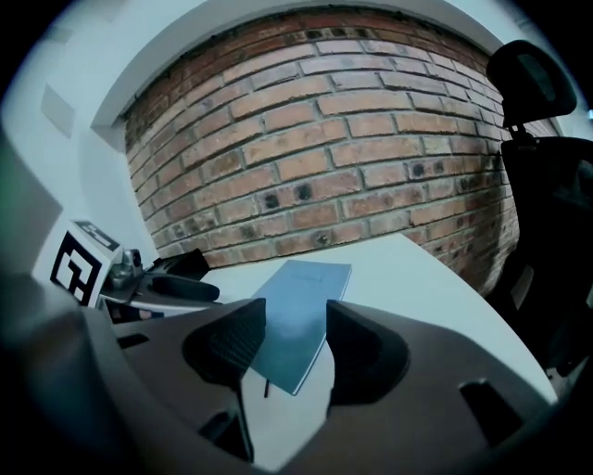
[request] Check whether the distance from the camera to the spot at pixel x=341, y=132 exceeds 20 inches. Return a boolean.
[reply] false
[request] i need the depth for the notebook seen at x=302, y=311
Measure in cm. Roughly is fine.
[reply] 19 centimetres
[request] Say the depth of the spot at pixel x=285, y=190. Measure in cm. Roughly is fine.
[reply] 31 centimetres
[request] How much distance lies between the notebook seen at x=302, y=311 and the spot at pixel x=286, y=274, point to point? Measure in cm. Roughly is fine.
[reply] 11 centimetres
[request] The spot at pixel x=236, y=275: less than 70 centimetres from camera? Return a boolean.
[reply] true
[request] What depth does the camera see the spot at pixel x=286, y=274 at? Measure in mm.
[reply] 287 millimetres
